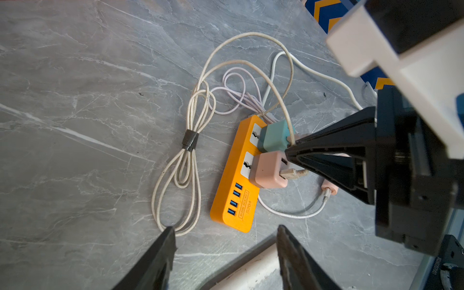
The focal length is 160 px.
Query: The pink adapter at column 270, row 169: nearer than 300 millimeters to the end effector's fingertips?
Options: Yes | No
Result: Yes
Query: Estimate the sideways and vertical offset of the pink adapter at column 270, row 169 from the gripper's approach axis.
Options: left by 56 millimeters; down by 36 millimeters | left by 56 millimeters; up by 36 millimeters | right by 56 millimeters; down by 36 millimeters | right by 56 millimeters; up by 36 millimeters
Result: right by 56 millimeters; down by 36 millimeters
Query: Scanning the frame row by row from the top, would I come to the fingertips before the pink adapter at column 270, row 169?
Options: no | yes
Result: no
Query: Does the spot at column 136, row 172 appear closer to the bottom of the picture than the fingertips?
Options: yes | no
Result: no
